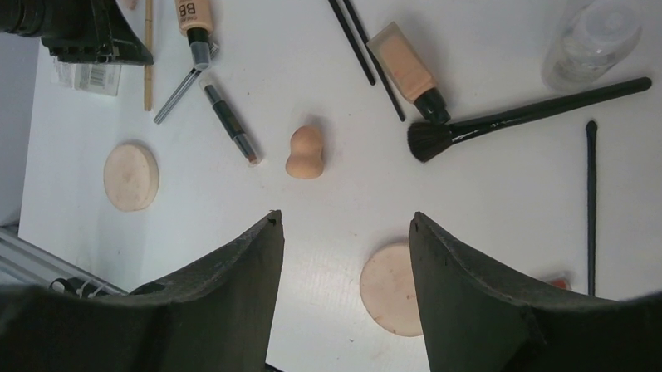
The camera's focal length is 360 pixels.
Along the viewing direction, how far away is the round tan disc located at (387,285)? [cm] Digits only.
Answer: 34.4
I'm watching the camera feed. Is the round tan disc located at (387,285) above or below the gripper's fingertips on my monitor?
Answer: below
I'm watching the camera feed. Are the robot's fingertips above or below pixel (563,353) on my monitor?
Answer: above
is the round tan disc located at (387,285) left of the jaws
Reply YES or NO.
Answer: NO
